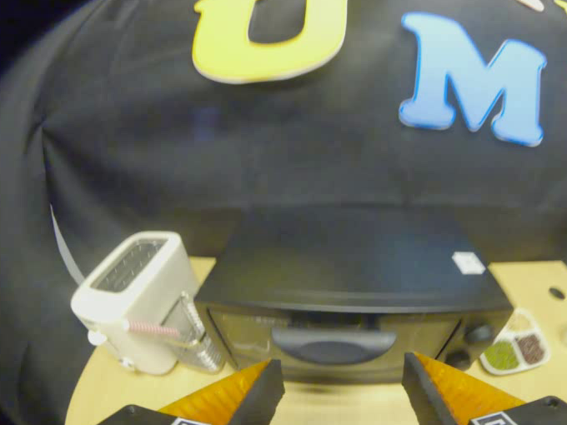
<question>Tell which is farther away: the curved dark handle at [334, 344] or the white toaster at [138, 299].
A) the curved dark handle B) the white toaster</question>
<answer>B) the white toaster</answer>
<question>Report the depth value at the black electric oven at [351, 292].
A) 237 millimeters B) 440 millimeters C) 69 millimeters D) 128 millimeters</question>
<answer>A) 237 millimeters</answer>
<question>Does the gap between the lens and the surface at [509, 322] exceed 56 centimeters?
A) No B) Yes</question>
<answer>A) No</answer>
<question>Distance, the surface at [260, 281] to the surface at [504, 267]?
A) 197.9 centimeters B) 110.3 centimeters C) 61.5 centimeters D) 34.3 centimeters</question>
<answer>C) 61.5 centimeters</answer>
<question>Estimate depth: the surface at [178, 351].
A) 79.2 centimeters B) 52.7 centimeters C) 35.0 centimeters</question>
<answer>C) 35.0 centimeters</answer>
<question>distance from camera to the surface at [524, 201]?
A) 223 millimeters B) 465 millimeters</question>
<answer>B) 465 millimeters</answer>
